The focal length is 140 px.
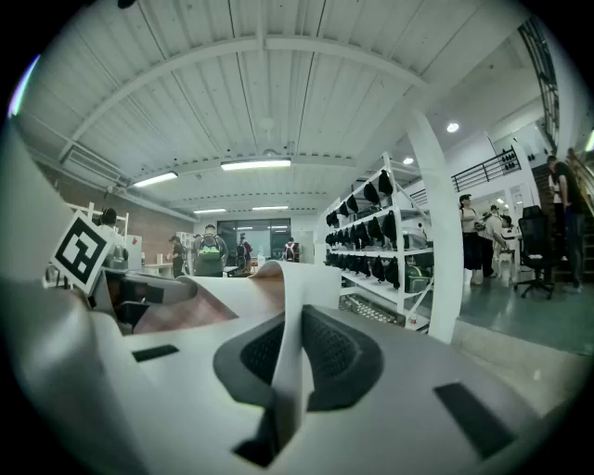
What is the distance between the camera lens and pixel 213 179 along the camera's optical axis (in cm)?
296.2

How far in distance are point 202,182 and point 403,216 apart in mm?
4174

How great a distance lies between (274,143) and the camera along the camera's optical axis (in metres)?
2.043

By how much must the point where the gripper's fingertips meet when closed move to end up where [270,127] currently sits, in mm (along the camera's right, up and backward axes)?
(-377, 1360, -1310)

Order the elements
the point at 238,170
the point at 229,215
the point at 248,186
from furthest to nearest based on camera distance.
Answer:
the point at 229,215 > the point at 248,186 > the point at 238,170

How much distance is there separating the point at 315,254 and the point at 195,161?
16.364ft

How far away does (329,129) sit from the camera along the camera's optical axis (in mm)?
1789

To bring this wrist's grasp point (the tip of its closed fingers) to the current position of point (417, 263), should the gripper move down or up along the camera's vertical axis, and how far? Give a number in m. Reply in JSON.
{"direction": "down", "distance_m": 0.364}

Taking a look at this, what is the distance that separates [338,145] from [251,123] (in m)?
1.450

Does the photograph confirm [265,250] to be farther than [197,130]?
Yes

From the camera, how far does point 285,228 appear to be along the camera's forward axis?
5.787 m

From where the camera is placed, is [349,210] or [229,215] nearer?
[349,210]

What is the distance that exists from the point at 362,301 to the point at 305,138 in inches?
92.92

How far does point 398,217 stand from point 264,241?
5238 millimetres

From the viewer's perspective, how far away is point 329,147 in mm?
2213

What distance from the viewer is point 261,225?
5712 millimetres

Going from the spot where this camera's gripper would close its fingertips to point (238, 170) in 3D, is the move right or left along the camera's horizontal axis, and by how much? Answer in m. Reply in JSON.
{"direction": "left", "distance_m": 1.401}

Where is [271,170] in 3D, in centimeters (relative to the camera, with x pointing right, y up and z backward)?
(-68.6, 145.7, -289.7)

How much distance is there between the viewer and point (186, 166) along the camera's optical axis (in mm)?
2132

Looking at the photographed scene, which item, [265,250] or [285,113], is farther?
[265,250]

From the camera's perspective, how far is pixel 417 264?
1.756 meters

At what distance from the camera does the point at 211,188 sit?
3.402m

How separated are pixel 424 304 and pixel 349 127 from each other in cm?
263.1

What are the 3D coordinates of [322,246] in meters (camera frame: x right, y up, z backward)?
(0.845, -0.446, -5.776)

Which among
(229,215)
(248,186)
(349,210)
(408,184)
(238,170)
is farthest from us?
(229,215)

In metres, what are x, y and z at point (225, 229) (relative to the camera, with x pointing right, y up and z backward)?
(-3.234, 0.257, -5.477)

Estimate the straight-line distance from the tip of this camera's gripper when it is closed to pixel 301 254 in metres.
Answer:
5.662
